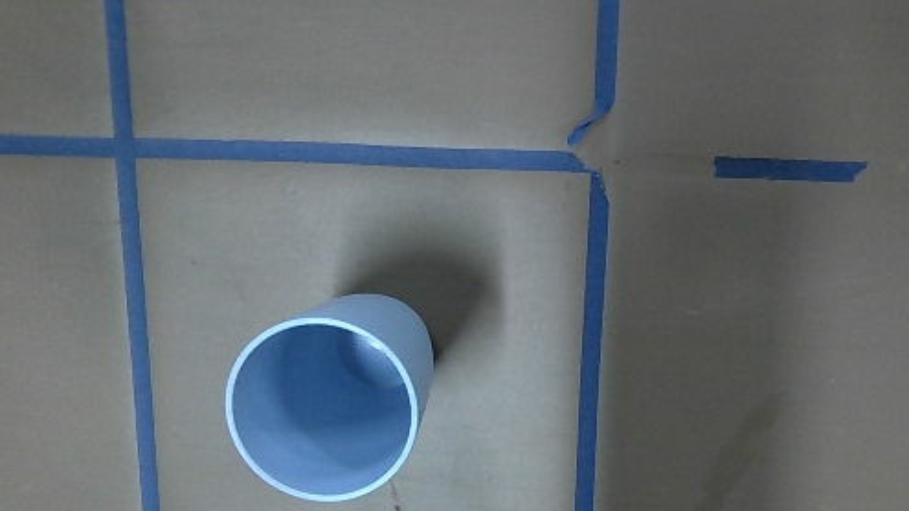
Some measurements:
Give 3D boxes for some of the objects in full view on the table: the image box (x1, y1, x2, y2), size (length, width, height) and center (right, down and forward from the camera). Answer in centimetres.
light blue cup: [226, 294, 433, 502]; [7.9, 7.8, 9.7]; [-4.6, 5.7, 40.4] cm

